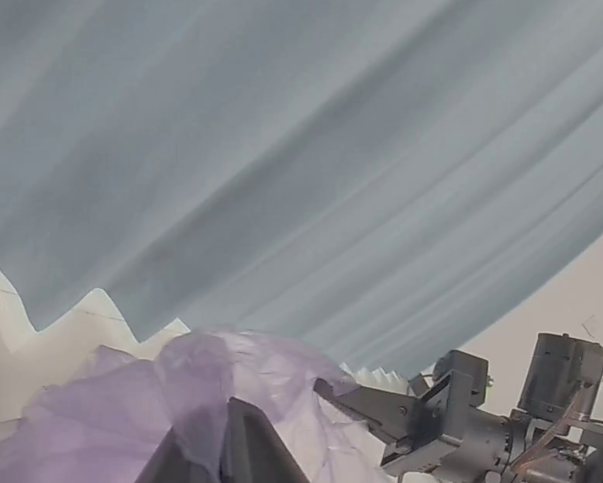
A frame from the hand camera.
| direct distance pixel 541,125–pixel 143,116 (cm) | 70.6 |
| camera-to-pixel 337,51 distance (cm) | 34.6 |
| pixel 541,125 or pixel 495,260 farther away | pixel 495,260 |
| measured depth of pixel 556,227 (cm) | 128.5 |
| Distance (pixel 479,339, pixel 556,227) (cm) | 92.5 |
| depth margin pixel 270,230 over pixel 143,116 (cm) | 20.1 |
| pixel 479,339 observed depth (cm) | 203.9 |
| 3D dist pixel 270,230 to pixel 495,260 (cm) | 90.2 |
